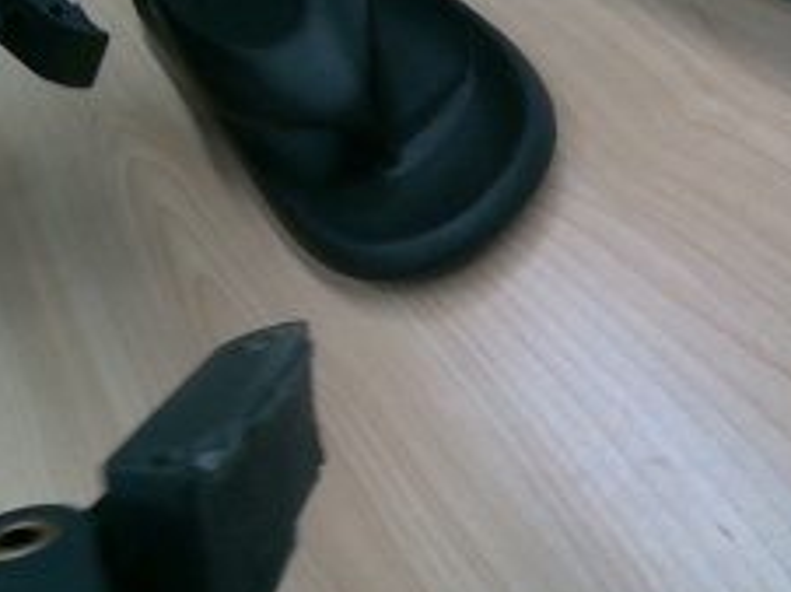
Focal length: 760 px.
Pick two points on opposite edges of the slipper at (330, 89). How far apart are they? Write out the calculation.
Physical size ~ 10.7 cm
Edge pixels: (239, 153), (457, 1)
Apparent size = sqrt((457 - 239)**2 + (153 - 1)**2) = 266 px
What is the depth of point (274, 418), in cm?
8.1
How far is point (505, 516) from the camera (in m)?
0.209
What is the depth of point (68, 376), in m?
0.270
